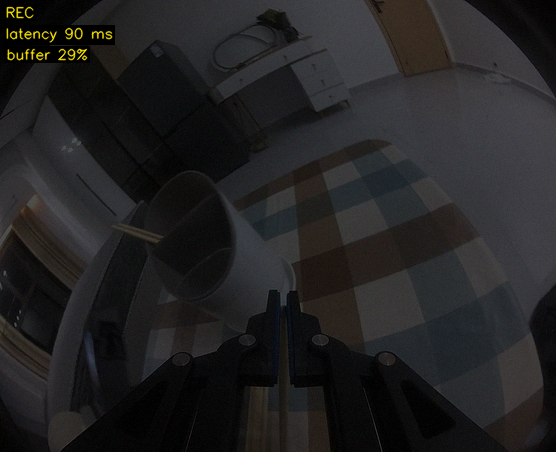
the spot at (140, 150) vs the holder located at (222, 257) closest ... holder located at (222, 257)
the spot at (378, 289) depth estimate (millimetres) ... 211
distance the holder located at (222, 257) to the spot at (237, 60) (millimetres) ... 2150
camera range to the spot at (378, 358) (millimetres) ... 64
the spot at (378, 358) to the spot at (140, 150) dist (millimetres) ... 2221
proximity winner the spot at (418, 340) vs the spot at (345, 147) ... spot at (418, 340)
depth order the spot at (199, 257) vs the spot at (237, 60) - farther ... spot at (237, 60)
